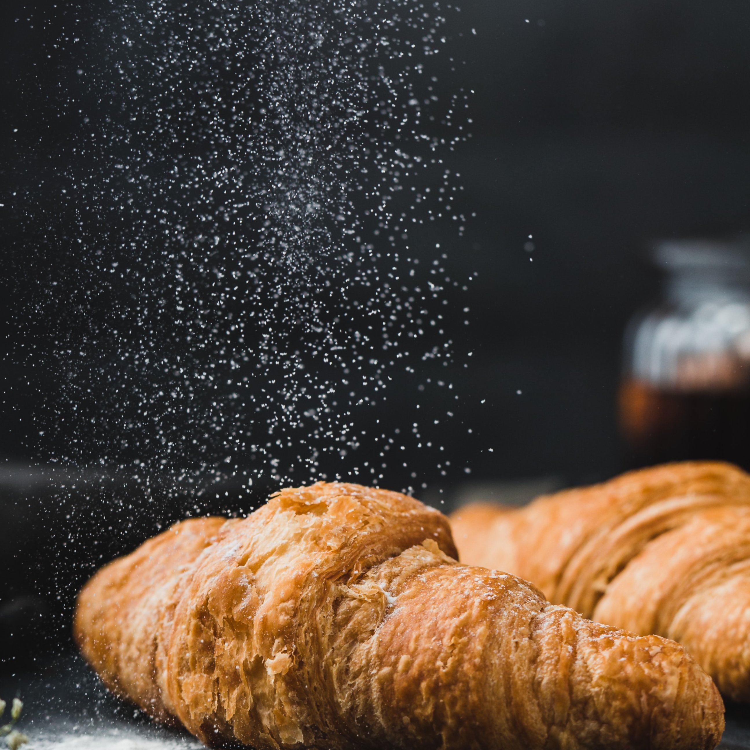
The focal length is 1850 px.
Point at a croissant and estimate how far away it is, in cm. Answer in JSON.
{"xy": [377, 643], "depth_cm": 37.2}
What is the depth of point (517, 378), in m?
0.771
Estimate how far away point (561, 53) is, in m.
0.764
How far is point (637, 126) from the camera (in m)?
0.768
